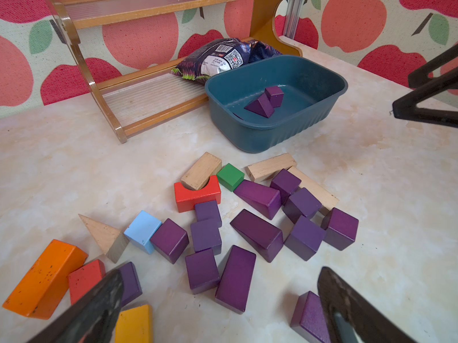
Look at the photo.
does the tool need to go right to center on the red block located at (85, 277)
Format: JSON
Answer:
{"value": false}
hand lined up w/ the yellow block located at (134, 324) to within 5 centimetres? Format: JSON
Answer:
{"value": false}
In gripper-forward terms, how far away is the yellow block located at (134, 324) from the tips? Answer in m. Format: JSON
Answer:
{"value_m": 0.031}
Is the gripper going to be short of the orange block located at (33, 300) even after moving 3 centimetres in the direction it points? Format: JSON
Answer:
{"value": true}
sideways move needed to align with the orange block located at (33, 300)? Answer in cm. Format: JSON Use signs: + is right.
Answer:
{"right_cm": -16.4}
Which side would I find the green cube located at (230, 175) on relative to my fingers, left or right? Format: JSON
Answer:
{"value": "right"}
